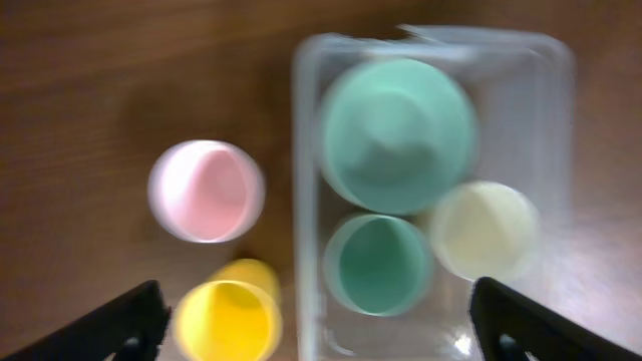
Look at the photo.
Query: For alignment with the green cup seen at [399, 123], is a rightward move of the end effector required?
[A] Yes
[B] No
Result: [A]
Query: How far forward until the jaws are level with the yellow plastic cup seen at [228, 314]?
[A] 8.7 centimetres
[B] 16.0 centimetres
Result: [B]
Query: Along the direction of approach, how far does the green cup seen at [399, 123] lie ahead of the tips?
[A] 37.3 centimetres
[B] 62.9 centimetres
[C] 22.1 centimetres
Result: [C]
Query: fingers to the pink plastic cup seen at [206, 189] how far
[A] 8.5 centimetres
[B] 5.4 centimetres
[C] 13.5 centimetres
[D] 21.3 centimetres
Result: [D]
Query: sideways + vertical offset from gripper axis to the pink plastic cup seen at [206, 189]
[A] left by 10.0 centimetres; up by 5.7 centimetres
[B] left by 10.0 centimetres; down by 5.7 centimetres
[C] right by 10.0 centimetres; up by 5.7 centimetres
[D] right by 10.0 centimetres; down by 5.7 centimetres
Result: [B]
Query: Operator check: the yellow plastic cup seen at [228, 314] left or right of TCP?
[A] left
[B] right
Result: [A]
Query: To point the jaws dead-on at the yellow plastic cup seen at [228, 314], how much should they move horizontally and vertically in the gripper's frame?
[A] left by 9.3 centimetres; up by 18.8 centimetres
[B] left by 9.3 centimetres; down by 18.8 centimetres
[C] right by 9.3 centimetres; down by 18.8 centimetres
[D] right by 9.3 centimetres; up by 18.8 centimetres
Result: [B]
